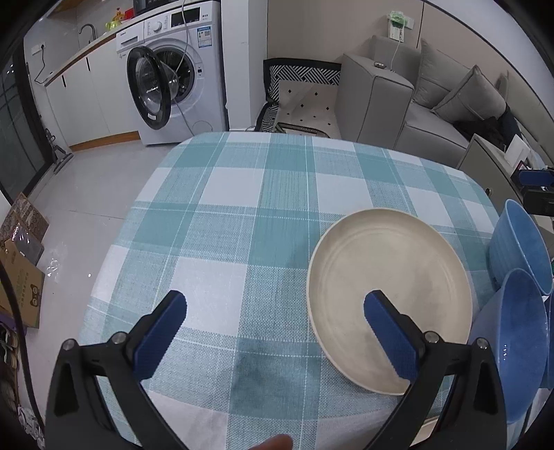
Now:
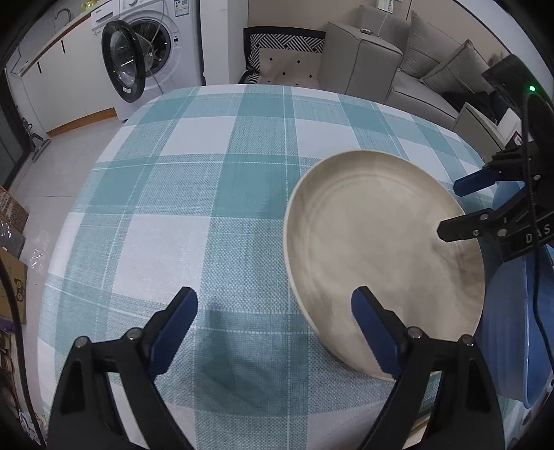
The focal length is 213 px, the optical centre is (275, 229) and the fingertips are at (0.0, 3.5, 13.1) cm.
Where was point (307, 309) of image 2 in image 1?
[321, 338]
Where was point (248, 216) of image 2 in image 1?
[278, 265]
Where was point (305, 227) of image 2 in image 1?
[323, 274]
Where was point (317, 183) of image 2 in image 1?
[335, 237]
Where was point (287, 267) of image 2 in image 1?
[308, 306]
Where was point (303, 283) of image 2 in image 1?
[320, 318]
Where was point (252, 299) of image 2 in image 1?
[280, 331]
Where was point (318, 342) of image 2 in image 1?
[329, 363]
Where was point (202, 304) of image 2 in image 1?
[240, 333]
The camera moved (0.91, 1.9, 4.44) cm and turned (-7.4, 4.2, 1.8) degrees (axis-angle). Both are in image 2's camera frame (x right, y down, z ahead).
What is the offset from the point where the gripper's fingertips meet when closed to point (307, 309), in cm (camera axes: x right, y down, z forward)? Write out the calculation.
In image 1: (321, 338)
Lens distortion: too large to triangulate
Depth ≈ 11.5 cm
Right of the camera ≈ 1.8 cm
Down from the camera ≈ 4.6 cm
From the fingertips = (right, down, depth) − fingertips = (1.8, 4.6, 11.5) − (0.0, 3.5, 13.1) = (1.8, 1.1, -1.6) cm
Between the fingers? yes
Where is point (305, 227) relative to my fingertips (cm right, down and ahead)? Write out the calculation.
In image 1: (323, 274)
Lens distortion: too large to triangulate
Depth ≈ 15.1 cm
Right of the camera = (x − centre x) × depth ÷ focal length = (305 − 275) × 15.1 ÷ 213 = 2.1 cm
Down from the camera = (y − centre y) × depth ÷ focal length = (227 − 229) × 15.1 ÷ 213 = -0.1 cm
From the fingertips = (right, down, depth) − fingertips = (2.1, -0.1, 15.1) − (0.0, 3.5, 13.1) = (2.1, -3.6, 2.0) cm
Between the fingers? no
